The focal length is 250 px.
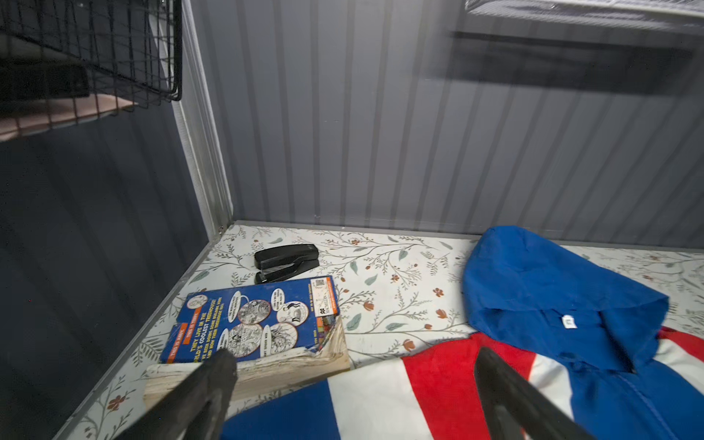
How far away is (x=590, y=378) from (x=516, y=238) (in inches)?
8.66

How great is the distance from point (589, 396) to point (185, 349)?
43.3cm

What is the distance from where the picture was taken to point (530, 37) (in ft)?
1.269

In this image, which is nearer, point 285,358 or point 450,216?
point 285,358

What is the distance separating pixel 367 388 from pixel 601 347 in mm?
313

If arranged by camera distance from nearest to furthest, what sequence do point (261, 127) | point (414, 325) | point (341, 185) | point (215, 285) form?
1. point (414, 325)
2. point (215, 285)
3. point (261, 127)
4. point (341, 185)

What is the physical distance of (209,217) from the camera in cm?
51.2

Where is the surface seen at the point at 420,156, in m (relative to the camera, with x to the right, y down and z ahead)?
(0.134, -0.116, 0.484)

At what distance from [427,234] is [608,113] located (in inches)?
14.59

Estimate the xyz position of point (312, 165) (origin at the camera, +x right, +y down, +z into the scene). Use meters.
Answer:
(-0.078, -0.101, 0.499)

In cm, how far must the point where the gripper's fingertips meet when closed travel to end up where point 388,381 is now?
20.5

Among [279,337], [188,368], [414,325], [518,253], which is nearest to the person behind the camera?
[188,368]

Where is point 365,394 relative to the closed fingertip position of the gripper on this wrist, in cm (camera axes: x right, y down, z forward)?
(1.4, 11.8, 15.8)

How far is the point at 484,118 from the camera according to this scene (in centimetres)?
44.7

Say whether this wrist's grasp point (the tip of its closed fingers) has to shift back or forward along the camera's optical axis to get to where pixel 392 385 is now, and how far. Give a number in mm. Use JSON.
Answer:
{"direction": "forward", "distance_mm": 165}

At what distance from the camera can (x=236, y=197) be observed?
1.766ft

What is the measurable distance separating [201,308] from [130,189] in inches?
7.22

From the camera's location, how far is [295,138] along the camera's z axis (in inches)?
18.62

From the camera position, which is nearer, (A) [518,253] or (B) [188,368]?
(B) [188,368]

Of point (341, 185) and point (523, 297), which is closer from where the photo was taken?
point (523, 297)

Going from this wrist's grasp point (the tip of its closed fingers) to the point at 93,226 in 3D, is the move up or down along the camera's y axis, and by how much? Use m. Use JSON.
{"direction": "up", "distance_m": 0.042}

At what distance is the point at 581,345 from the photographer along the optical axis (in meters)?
0.317

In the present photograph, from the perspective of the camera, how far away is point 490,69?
40.9 cm

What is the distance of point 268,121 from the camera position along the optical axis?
460 millimetres

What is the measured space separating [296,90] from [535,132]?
443mm

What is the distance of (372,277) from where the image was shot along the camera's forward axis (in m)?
0.411

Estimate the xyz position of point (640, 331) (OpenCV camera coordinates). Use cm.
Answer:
(38.0, 13.9, 32.3)
